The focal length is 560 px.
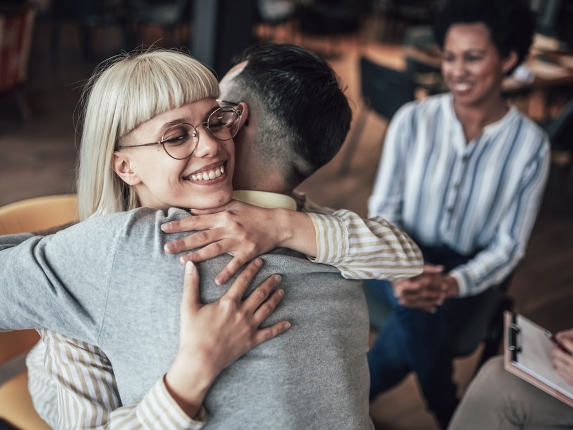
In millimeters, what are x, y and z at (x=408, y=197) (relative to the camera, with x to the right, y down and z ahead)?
(478, -68, 2176)

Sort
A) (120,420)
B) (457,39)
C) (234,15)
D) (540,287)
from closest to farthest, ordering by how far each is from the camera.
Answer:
(120,420) < (457,39) < (540,287) < (234,15)

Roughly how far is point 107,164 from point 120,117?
11 cm

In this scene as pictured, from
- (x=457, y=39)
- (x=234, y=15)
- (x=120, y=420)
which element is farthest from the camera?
(x=234, y=15)

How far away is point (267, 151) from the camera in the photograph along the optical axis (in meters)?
1.19

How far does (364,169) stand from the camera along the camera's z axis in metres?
4.39

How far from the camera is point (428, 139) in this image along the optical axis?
6.94 ft

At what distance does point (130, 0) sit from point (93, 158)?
5410 mm

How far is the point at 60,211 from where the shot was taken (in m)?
1.51

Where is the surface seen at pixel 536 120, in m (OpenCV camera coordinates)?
(1.91, -0.72, 4.22)

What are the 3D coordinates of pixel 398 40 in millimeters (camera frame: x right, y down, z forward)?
(1742, -2719, 8677)

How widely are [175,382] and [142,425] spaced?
0.10 meters

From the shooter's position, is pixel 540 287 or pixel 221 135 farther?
pixel 540 287

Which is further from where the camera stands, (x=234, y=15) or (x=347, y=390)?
(x=234, y=15)

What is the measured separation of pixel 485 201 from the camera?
2075 mm

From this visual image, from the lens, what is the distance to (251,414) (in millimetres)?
942

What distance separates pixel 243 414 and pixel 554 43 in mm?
5525

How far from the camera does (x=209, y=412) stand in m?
0.95

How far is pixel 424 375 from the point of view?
1.74m

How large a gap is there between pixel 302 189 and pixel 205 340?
9.94ft

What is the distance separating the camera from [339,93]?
4.07 ft

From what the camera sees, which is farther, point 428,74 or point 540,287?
point 428,74

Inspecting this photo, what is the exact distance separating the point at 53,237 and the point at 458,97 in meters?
1.59
